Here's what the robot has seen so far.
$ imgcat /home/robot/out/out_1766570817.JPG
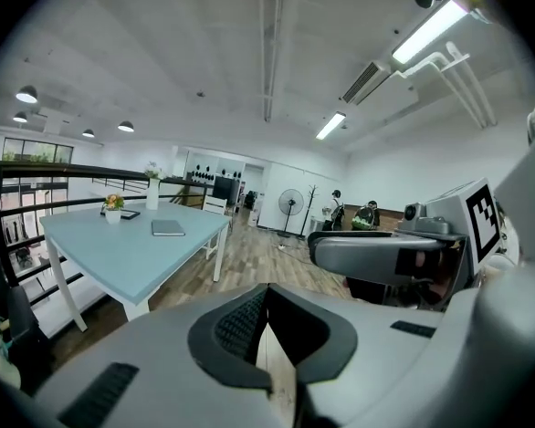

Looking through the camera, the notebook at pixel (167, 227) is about 63 centimetres away.
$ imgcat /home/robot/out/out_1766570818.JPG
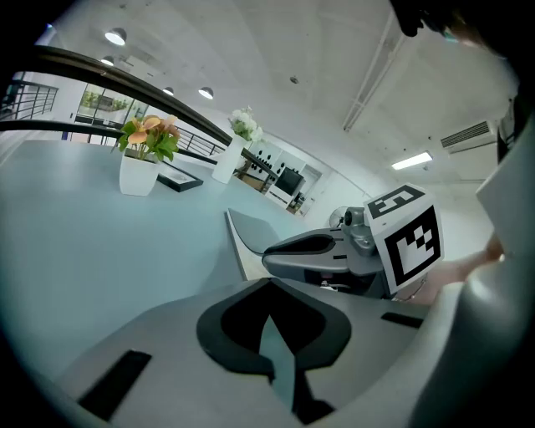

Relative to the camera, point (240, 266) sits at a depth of 19 centimetres.
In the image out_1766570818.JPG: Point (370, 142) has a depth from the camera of 282 centimetres.
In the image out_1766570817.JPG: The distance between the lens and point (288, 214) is 407 centimetres.
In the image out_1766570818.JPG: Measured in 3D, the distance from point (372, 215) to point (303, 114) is 453 centimetres.
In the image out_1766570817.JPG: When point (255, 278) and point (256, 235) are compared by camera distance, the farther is point (256, 235).
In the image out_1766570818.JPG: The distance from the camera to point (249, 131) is 50 centimetres.
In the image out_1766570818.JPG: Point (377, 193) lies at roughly 298 centimetres from the camera.
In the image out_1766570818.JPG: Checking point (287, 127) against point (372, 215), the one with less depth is point (372, 215).
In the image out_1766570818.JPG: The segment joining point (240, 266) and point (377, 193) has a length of 440 centimetres.
